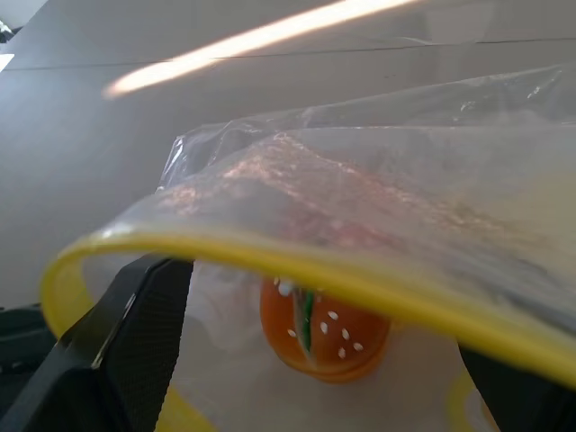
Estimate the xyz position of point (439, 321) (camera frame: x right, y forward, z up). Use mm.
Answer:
(35, 80, -24)

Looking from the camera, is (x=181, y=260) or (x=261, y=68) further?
(x=261, y=68)

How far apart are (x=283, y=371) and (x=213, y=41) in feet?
0.89

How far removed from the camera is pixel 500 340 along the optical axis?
6.9 centimetres

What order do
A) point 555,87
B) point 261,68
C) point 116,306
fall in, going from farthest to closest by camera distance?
point 261,68 > point 555,87 > point 116,306

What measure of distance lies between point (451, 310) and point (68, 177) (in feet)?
0.97

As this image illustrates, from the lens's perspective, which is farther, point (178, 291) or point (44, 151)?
point (44, 151)

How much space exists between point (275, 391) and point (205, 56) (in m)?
0.26

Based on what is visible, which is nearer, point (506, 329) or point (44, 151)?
point (506, 329)

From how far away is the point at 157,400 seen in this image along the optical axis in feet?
0.23

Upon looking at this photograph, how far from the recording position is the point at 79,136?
30.9 cm

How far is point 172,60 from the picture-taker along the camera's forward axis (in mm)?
312

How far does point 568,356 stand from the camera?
0.06 metres

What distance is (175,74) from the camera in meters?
0.30

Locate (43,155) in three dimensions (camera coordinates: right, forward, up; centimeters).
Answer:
(-21.7, 31.8, 5.6)

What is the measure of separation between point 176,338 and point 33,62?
54.0 cm

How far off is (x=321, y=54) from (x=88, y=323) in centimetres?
22.4

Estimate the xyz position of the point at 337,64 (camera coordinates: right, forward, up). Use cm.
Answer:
(3.5, 22.4, 9.7)

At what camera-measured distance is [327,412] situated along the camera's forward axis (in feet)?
0.43

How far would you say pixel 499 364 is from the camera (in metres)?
0.07

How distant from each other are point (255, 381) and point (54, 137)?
309mm

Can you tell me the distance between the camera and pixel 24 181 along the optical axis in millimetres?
306

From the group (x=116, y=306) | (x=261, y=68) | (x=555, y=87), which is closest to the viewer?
(x=116, y=306)
